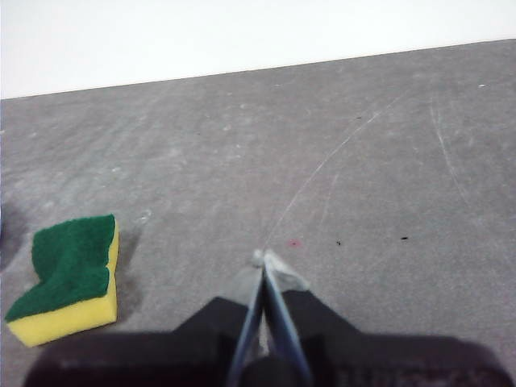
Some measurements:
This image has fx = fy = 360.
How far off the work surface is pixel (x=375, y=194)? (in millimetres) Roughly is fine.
0
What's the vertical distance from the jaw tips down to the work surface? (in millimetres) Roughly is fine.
117
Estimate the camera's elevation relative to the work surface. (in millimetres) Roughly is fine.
214
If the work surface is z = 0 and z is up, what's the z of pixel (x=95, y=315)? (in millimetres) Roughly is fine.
28
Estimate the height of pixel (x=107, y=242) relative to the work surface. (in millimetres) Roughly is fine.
35
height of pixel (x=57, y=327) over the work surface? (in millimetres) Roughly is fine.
24
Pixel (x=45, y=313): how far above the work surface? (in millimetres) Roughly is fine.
35
